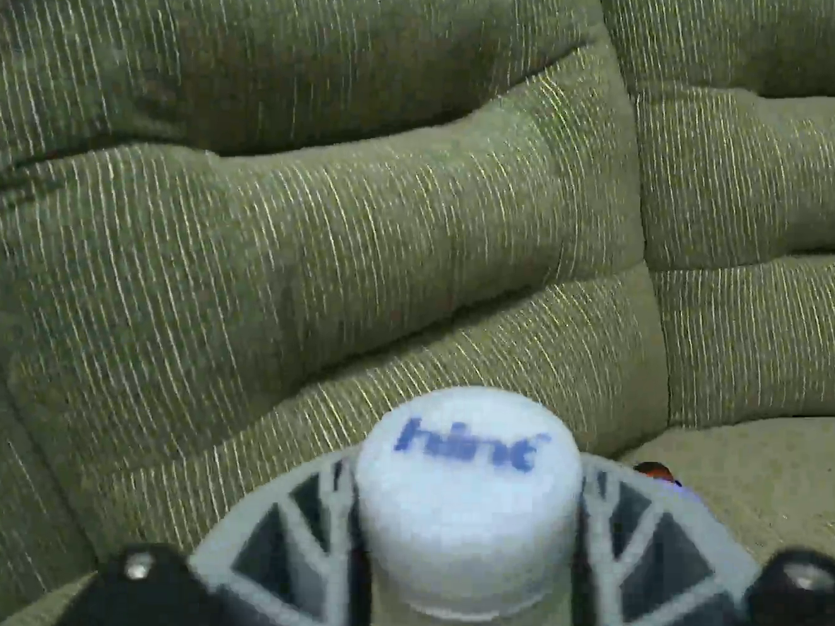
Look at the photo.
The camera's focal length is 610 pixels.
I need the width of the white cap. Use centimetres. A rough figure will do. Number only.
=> 4
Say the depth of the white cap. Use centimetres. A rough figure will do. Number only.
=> 10
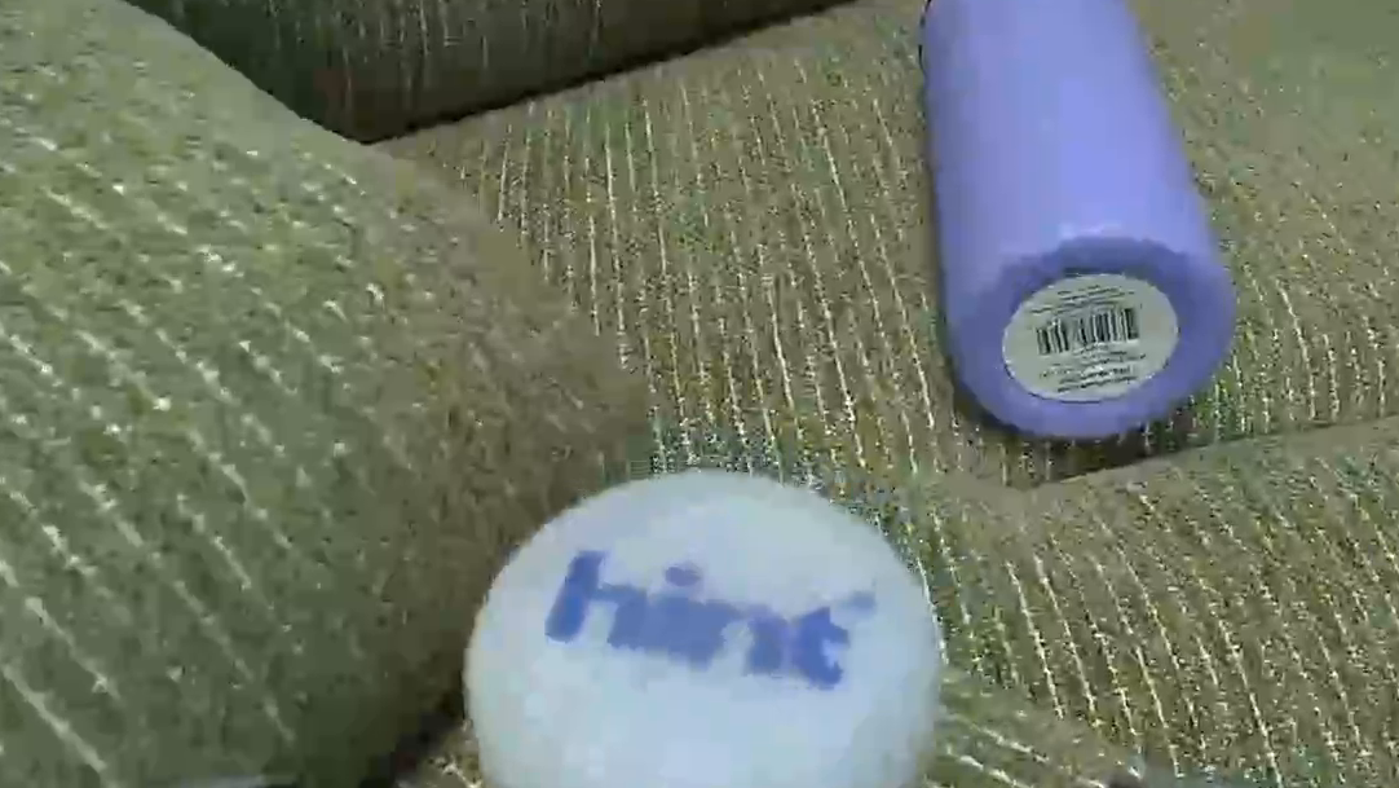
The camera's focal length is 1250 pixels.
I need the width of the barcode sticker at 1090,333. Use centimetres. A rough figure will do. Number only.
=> 4
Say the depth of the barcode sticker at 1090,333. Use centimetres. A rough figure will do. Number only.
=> 32
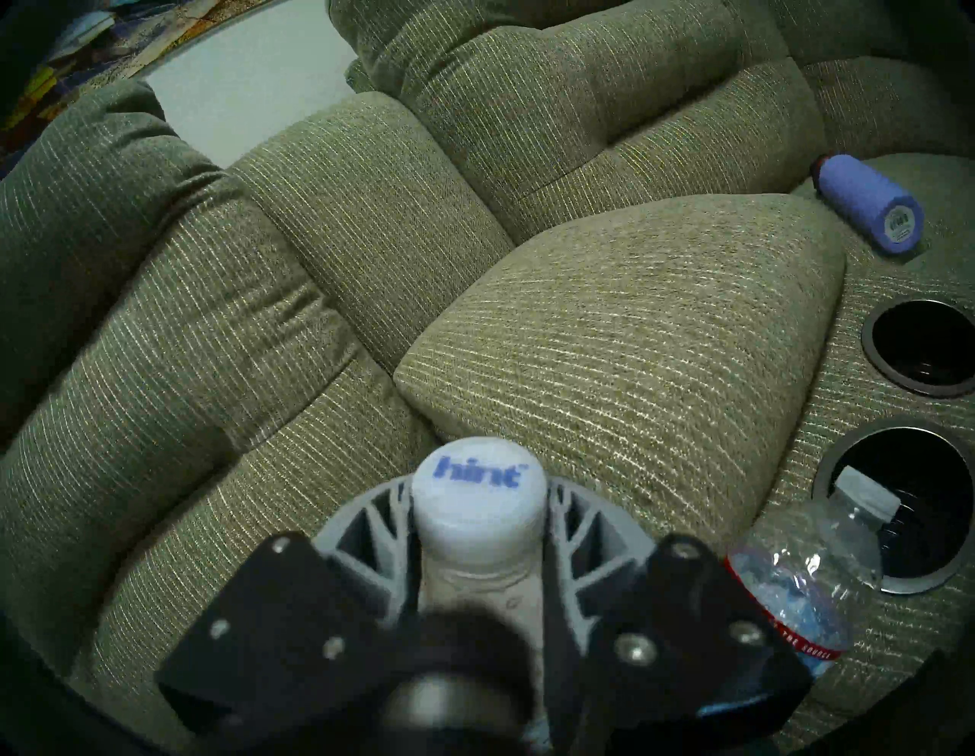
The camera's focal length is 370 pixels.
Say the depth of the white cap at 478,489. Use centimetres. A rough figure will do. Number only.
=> 10
